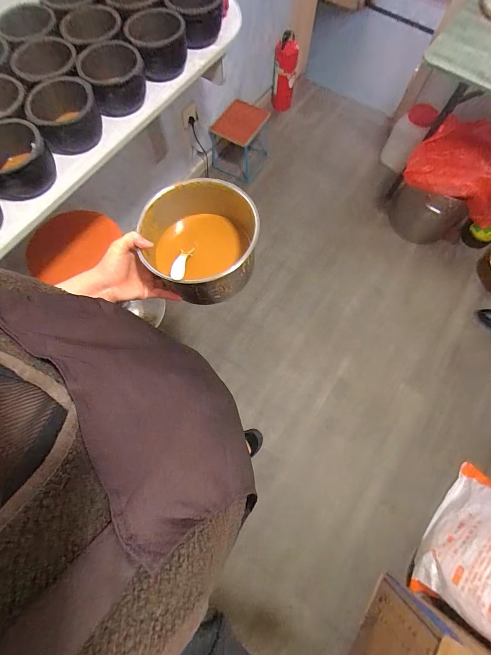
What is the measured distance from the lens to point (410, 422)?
1434 millimetres

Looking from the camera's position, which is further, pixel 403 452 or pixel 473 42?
pixel 403 452

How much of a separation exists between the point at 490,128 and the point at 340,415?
1349mm

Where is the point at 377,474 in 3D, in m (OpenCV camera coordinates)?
(0.590, 0.654, 1.358)

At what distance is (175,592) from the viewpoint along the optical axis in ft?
0.56

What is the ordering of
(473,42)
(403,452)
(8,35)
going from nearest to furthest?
(8,35)
(473,42)
(403,452)

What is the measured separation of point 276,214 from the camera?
172.6 centimetres

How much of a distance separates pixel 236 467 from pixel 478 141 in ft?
5.40

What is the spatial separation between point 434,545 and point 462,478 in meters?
0.30

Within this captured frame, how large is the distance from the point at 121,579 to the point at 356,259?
1.71 metres

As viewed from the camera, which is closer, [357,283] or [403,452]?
[403,452]

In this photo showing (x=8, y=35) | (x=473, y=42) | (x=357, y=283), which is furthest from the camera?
(x=357, y=283)

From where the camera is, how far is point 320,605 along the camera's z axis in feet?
3.85

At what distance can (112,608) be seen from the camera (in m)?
0.16

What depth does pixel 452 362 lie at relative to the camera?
1.48 meters

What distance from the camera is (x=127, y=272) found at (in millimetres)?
470

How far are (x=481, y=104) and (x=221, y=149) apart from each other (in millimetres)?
1200

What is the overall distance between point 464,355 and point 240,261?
1.51 m

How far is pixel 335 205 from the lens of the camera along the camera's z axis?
180.2cm

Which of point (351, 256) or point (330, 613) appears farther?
point (351, 256)

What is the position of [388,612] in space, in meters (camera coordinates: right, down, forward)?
(0.479, 0.955, 1.019)

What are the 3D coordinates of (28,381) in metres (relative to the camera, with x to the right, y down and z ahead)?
(-0.152, 0.037, 0.212)

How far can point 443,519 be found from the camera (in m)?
1.20
